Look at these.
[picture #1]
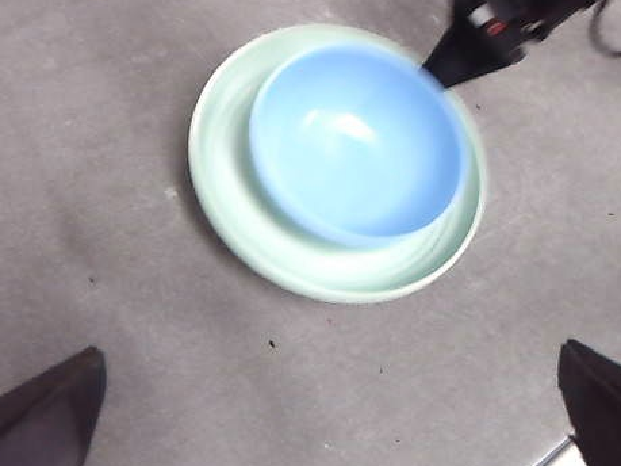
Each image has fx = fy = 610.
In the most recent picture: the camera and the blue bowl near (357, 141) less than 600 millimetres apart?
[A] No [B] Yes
[B]
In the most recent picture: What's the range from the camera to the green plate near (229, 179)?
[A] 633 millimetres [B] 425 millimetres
[B]
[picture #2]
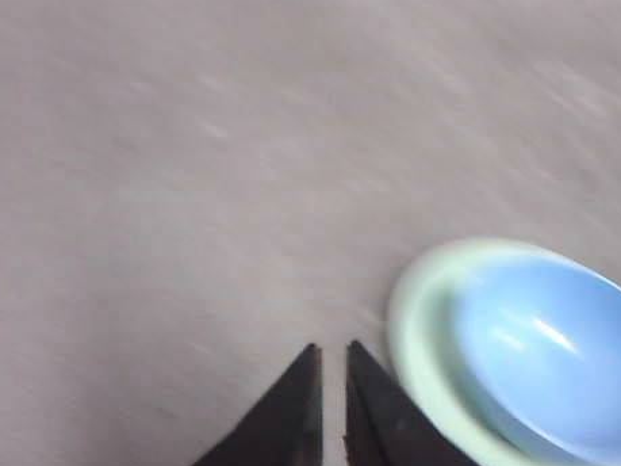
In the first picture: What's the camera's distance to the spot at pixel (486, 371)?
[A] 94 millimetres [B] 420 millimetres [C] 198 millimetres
[B]
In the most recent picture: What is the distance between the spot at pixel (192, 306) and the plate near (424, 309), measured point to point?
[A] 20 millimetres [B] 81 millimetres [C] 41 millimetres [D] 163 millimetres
[D]
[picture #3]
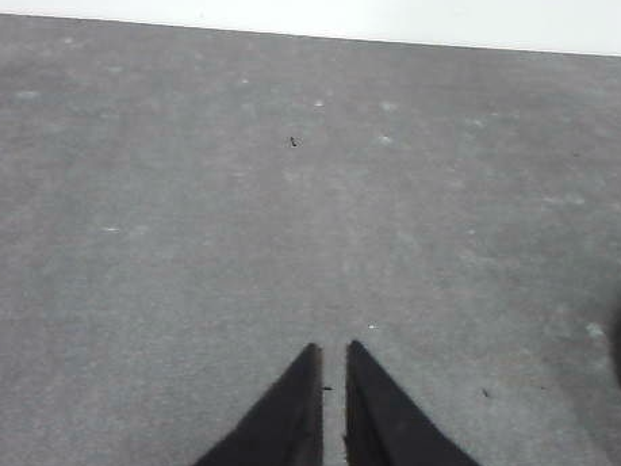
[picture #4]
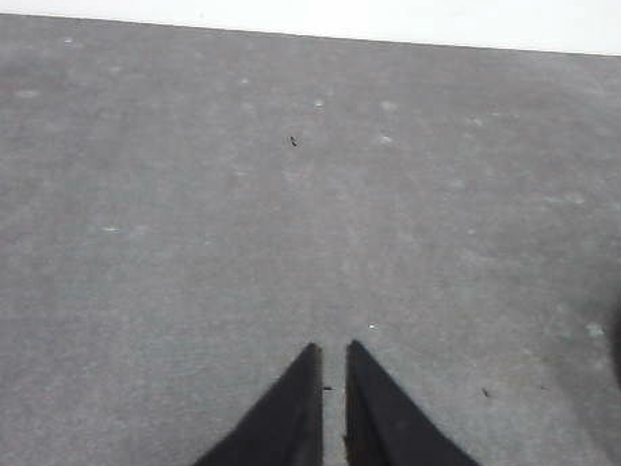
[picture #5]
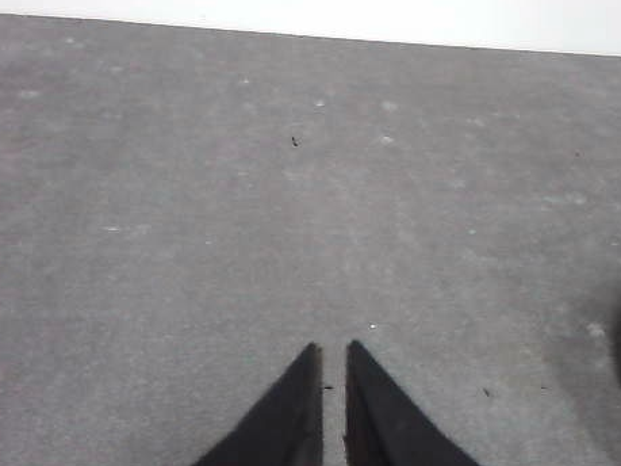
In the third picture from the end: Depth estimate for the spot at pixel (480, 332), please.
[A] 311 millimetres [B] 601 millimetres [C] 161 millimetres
[A]
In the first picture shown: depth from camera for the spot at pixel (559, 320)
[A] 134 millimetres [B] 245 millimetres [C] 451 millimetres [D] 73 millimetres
[C]
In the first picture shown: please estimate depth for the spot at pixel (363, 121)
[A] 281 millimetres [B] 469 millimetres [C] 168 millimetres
[B]
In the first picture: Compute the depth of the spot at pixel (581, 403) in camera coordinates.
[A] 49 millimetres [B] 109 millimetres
[B]
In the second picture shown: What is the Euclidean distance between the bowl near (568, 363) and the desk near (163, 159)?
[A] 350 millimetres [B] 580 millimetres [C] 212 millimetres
[A]
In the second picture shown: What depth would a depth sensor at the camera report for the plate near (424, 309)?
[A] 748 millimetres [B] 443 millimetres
[B]
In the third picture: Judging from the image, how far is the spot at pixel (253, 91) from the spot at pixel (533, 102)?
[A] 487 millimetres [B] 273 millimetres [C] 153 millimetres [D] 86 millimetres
[B]
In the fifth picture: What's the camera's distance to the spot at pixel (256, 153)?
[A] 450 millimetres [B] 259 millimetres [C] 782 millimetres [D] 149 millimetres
[A]
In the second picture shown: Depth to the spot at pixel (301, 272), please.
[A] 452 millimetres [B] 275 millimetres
[A]
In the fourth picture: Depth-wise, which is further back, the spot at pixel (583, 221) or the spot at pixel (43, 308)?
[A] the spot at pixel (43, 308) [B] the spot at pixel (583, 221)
[B]
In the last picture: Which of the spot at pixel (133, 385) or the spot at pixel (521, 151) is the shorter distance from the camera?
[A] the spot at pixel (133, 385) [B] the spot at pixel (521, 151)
[A]
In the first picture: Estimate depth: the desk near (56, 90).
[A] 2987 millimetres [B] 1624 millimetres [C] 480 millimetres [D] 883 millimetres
[C]
